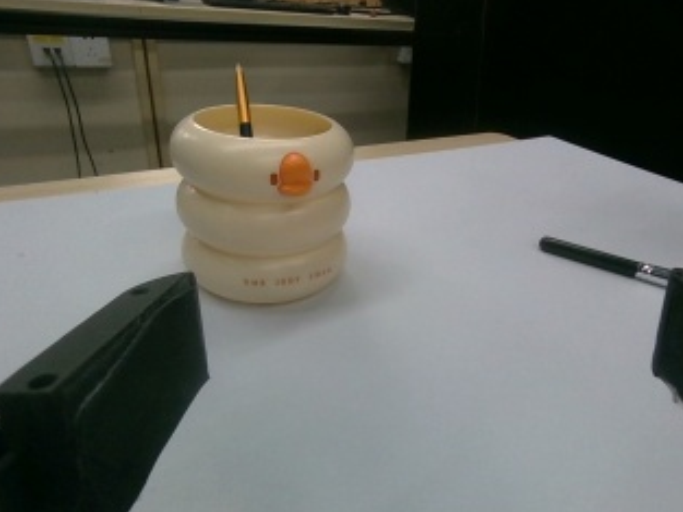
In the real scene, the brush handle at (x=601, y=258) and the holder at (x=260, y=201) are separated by 260 mm, point to point.
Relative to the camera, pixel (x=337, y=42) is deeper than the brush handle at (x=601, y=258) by 895 mm.
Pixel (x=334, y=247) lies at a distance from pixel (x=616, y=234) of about 276 mm.
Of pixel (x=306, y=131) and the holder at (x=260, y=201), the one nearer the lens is the holder at (x=260, y=201).
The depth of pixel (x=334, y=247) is 292 mm.
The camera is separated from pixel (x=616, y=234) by 405 mm.
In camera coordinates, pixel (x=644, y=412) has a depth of 223 mm.
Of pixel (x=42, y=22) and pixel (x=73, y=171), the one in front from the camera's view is pixel (x=42, y=22).
